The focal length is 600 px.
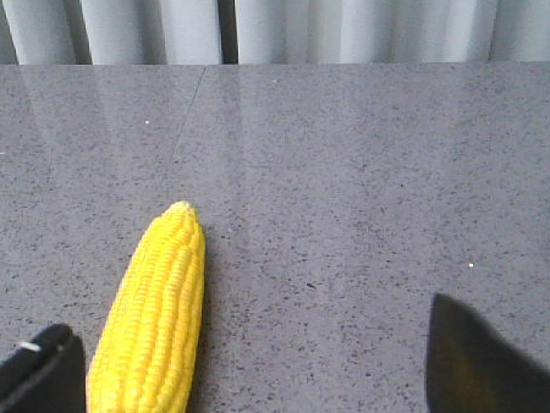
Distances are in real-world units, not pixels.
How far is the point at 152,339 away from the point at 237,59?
1.550 feet

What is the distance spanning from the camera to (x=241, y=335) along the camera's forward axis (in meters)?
0.356

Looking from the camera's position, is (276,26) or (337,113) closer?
(337,113)

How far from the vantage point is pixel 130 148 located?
53.6cm

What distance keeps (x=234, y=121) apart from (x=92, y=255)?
21.5 centimetres

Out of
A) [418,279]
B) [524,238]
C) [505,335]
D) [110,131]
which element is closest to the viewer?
[505,335]

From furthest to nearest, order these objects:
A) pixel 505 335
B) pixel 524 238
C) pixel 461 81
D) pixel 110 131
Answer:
1. pixel 461 81
2. pixel 110 131
3. pixel 524 238
4. pixel 505 335

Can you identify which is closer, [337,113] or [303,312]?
[303,312]

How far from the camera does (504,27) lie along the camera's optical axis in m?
0.686

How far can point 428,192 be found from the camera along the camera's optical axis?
472 mm

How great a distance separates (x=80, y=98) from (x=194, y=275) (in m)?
0.351

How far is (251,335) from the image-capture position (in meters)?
0.356

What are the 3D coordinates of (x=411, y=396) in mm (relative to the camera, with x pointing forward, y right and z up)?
(321, 71, -99)

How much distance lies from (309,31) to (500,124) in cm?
24.0

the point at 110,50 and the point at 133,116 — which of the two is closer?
the point at 133,116

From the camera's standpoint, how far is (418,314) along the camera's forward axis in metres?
0.369

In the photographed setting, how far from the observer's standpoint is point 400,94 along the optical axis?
612 mm

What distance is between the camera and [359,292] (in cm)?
38.4

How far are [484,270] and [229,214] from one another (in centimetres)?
18.2

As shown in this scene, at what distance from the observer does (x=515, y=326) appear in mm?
360

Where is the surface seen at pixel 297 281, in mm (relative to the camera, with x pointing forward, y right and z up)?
(393, 15, -49)

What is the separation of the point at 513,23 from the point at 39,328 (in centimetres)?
58.6

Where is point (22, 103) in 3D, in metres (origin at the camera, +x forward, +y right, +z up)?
(0.615, -0.262, 0.107)
